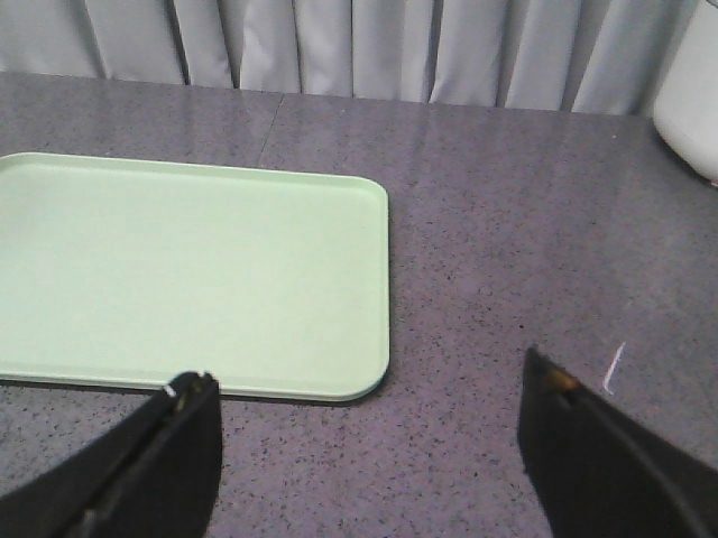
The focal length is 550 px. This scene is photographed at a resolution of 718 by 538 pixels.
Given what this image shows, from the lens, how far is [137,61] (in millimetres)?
706

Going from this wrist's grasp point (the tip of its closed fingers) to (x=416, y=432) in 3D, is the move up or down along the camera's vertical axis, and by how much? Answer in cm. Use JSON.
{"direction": "down", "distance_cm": 7.3}

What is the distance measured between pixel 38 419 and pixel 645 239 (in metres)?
0.491

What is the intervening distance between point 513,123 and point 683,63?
0.600 feet

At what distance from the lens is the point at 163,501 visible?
88 mm

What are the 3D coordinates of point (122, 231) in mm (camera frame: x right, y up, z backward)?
(-194, 20, -464)

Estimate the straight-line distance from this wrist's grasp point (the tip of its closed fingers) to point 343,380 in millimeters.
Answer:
242

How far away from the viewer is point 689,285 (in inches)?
17.82

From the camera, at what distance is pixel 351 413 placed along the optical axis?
338 millimetres

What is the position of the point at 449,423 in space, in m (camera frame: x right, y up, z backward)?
(0.057, -0.101, -0.336)

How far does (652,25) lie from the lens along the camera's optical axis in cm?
64.9

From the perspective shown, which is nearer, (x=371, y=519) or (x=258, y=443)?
(x=371, y=519)

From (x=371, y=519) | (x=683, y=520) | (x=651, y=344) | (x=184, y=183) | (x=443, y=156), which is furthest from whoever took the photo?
(x=443, y=156)

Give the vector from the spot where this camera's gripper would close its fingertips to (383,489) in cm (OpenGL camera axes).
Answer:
(1.2, -9.5, -18.5)

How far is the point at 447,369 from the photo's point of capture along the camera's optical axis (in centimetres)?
36.9

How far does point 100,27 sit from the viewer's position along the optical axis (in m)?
0.680

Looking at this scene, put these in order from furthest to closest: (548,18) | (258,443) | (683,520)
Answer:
(548,18) > (258,443) > (683,520)

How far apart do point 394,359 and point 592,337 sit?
0.147 m

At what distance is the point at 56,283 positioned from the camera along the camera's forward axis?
0.411 meters

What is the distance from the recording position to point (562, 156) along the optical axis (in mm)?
620

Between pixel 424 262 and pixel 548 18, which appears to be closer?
pixel 424 262

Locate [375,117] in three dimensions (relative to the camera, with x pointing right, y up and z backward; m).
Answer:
(0.024, 0.170, -0.675)

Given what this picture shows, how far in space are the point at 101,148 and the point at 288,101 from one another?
0.231 metres

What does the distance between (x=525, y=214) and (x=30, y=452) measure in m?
0.429

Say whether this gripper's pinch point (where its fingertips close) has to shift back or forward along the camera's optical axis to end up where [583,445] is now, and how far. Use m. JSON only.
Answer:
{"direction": "back", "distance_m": 0.030}

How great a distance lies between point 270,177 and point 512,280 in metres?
0.247

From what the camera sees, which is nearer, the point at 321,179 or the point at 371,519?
the point at 371,519
